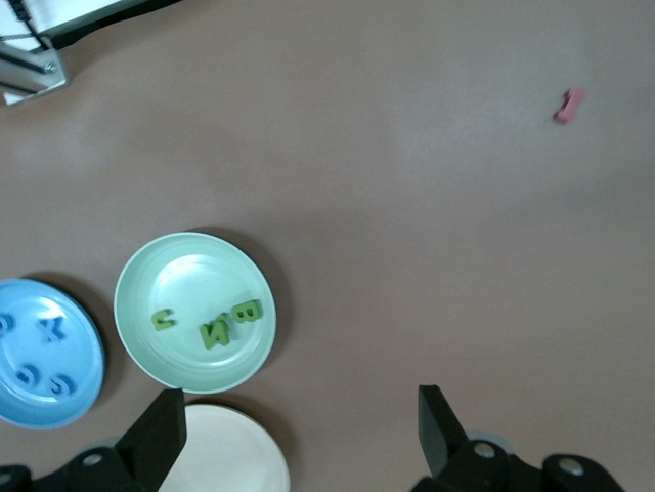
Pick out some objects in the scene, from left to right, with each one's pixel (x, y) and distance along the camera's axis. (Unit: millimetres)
- blue plate: [52, 358]; 513 mm
- green letter: [158, 319]; 486 mm
- mint green plate: [177, 283]; 485 mm
- green letter: [216, 332]; 474 mm
- white plate: [225, 450]; 512 mm
- green letter: [250, 311]; 482 mm

